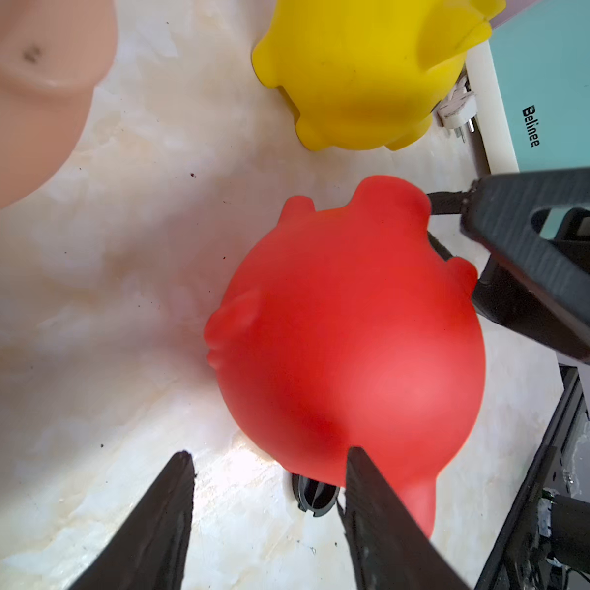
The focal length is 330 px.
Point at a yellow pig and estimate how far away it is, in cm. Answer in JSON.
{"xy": [365, 62], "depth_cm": 16.8}
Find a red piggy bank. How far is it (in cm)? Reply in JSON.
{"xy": [342, 335], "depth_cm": 10.0}
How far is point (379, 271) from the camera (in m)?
0.104
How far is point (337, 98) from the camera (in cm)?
18.6
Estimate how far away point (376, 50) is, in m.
0.164
